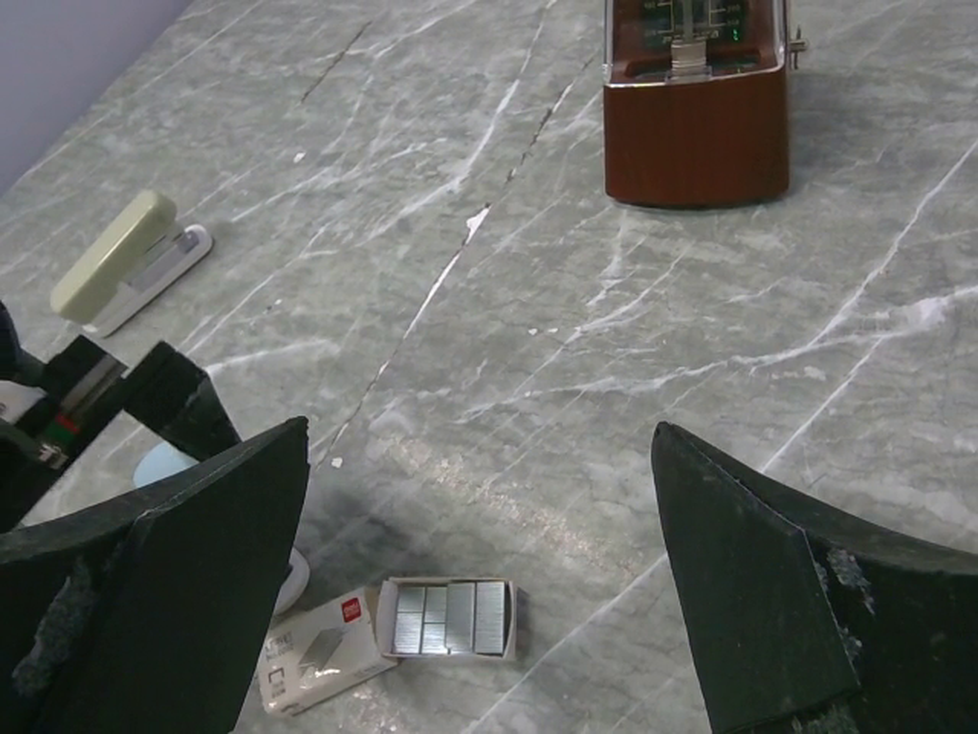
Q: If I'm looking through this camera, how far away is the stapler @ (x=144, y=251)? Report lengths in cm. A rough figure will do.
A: 40 centimeters
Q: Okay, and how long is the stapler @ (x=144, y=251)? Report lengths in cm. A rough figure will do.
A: 9 centimeters
